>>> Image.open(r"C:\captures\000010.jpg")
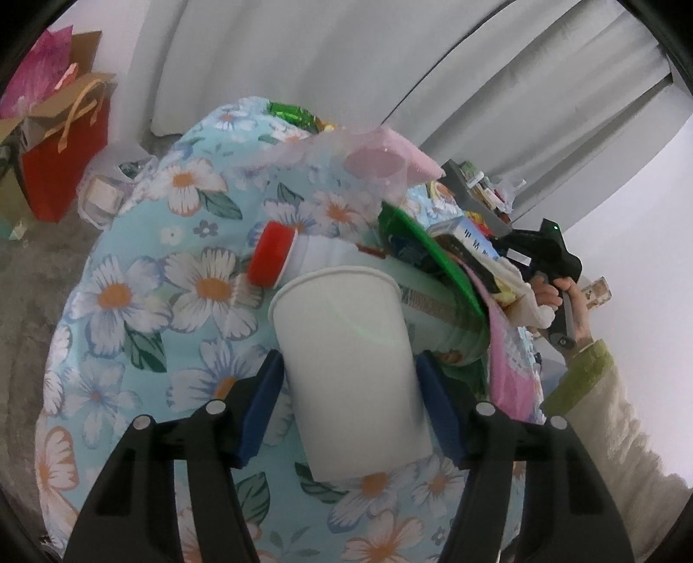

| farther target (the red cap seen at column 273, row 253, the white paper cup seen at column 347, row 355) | The red cap. |
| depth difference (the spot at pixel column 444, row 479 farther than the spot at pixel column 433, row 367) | 2.2 inches. |
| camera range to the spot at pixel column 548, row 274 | 10.9 inches. |
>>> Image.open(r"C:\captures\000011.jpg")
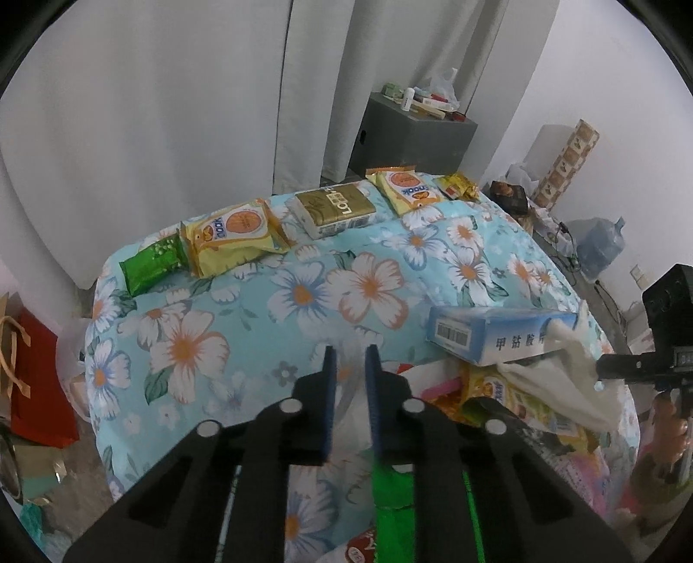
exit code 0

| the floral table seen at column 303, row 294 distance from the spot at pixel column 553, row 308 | 12.1 inches. |
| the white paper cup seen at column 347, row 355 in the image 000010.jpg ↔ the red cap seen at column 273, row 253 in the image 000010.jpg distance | 2.9 inches. |
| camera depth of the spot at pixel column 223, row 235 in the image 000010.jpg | 6.4 inches. |
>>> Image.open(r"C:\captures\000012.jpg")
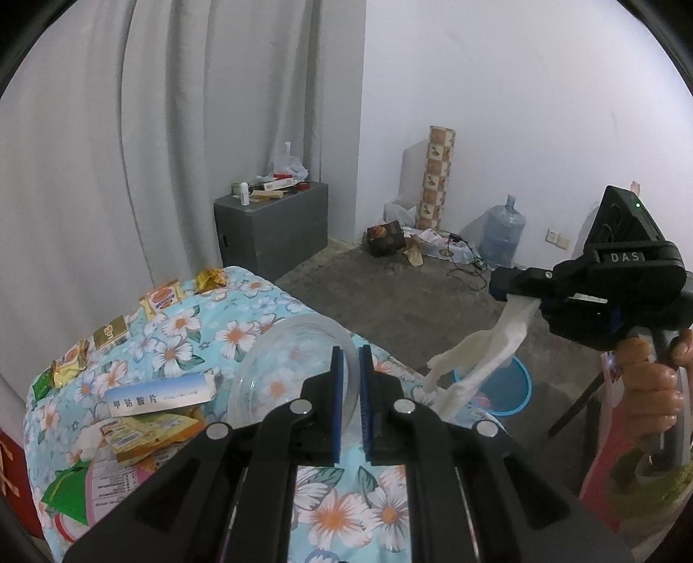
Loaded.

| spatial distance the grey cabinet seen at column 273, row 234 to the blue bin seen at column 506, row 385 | 44.2 inches. |
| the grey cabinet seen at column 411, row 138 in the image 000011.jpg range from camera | 35.5 inches. |
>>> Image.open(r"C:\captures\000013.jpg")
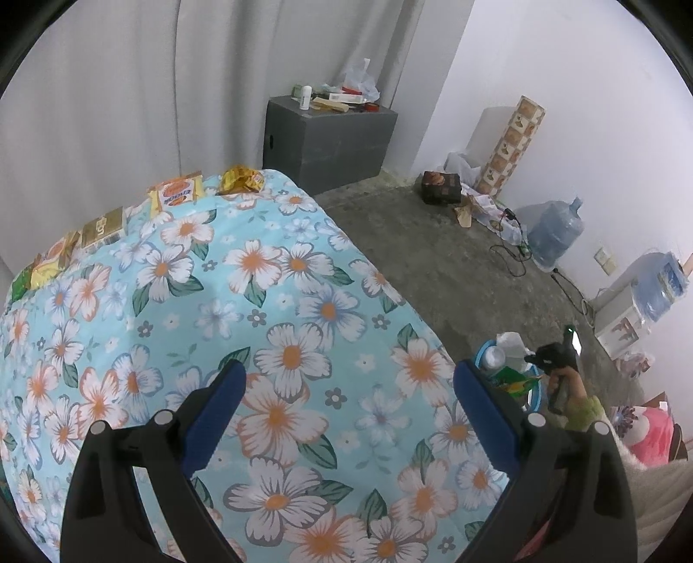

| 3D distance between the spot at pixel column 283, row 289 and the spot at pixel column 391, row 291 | 4.6 inches. |
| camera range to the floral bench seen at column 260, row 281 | 10.2 inches. |
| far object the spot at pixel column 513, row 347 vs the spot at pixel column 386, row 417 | The spot at pixel column 513, row 347. |
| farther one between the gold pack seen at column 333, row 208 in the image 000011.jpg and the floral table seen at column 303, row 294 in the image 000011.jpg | The gold pack. |
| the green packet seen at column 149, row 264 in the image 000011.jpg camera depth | 8.4 inches. |
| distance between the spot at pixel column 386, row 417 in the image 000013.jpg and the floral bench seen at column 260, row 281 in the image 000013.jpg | 6.9 inches. |
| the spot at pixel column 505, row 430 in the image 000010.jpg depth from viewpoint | 2.5 inches. |
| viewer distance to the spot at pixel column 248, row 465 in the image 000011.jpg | 2.0 inches. |
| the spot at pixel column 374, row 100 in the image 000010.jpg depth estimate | 33.6 inches. |
